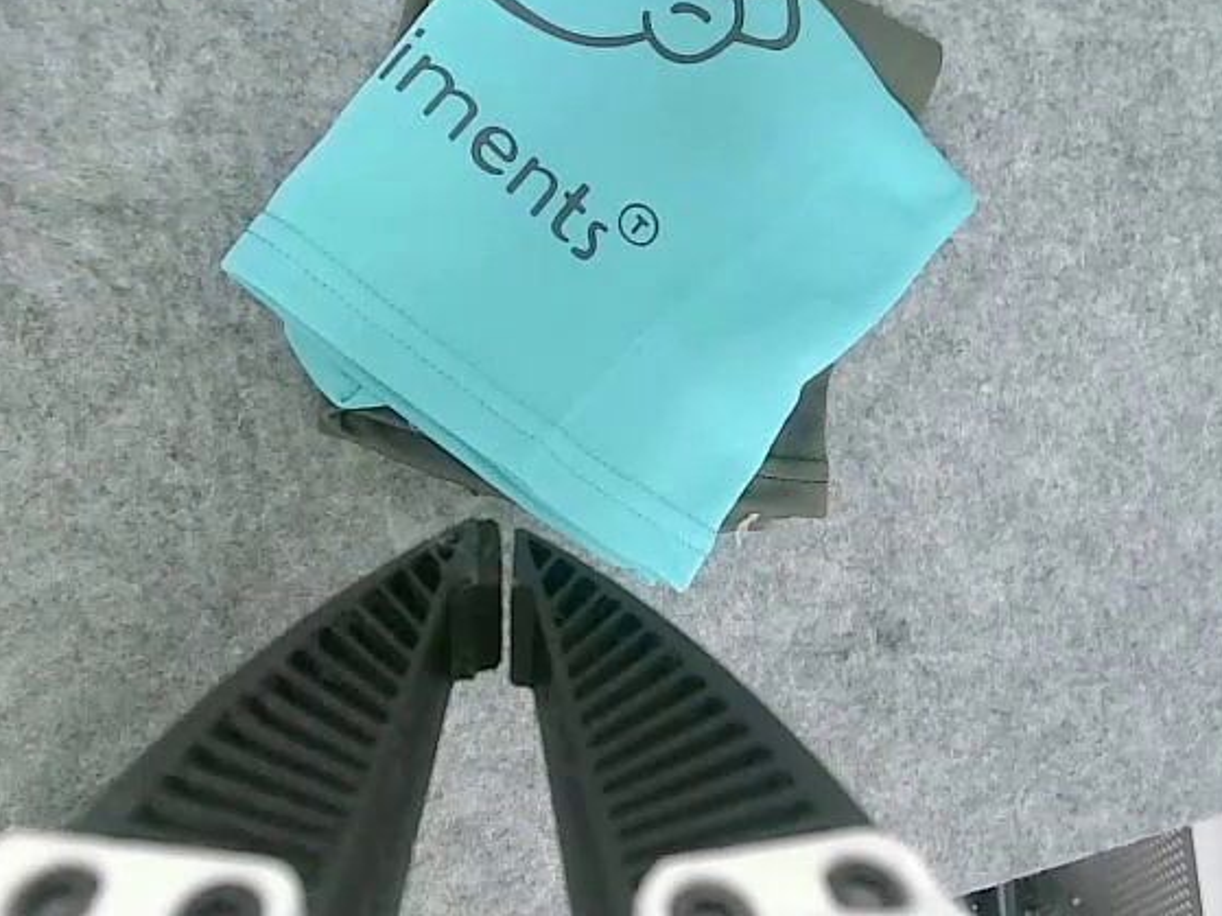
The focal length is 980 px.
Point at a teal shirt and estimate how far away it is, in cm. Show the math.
Pixel: (617, 239)
Edge pixels: (379, 65), (848, 348)
Size in the image = √((848 − 379)² + (348 − 65)²) = 548 px
True size ≈ 14.5 cm
Distance from the camera = focal length × true size / size in the image = 980 × 14.5 / 548 = 25.9 cm
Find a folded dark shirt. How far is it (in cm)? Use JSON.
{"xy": [803, 460], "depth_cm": 30.0}
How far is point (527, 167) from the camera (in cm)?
25.9
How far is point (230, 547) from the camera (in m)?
0.279
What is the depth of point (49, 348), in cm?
26.4
